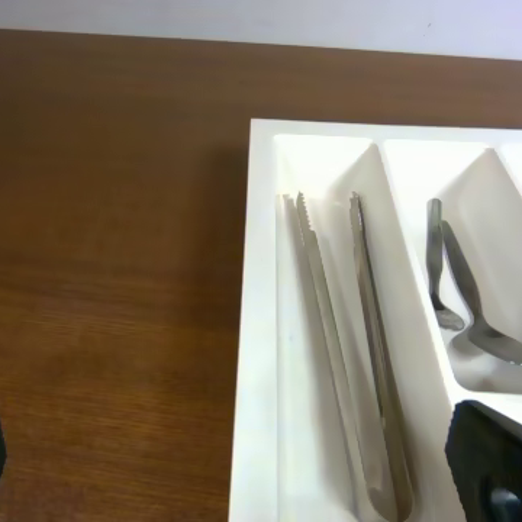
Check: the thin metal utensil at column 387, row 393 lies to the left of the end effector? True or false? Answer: False.
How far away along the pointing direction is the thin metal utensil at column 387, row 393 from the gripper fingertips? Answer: 12.2 cm.
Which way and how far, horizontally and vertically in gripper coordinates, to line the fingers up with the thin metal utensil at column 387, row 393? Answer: Right: 8.4 cm, down: 9.9 cm.
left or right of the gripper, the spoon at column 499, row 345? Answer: Right.
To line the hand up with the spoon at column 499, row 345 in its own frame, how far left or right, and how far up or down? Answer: Right: 15.2 cm, down: 8.5 cm.
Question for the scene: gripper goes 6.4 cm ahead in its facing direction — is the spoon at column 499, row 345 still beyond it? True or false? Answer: True.
